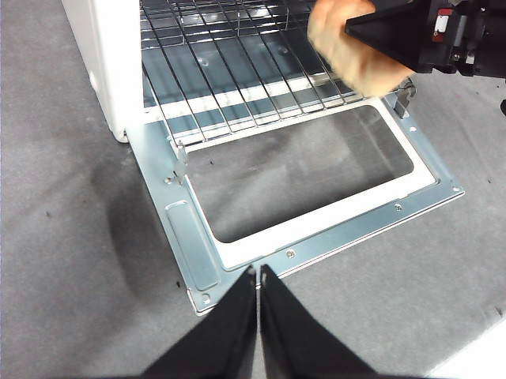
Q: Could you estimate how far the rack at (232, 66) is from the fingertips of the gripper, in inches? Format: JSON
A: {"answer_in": 11.6}
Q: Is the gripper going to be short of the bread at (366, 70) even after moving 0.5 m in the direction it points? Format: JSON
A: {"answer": false}
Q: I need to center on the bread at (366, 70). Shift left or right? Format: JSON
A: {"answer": "right"}
